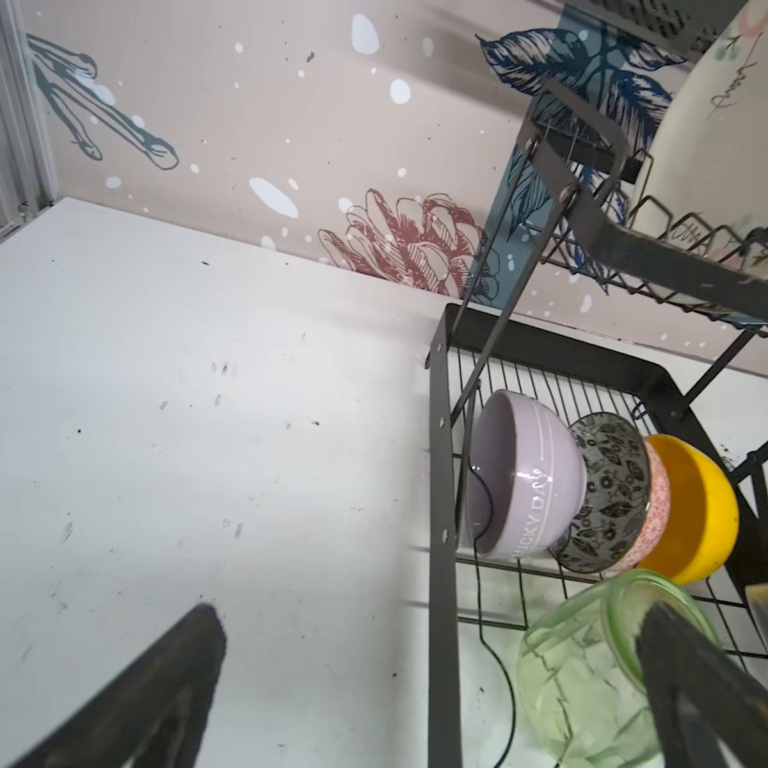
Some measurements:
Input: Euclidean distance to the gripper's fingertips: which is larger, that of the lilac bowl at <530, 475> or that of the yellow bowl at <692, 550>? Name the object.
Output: yellow bowl
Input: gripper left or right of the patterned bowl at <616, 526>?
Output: left
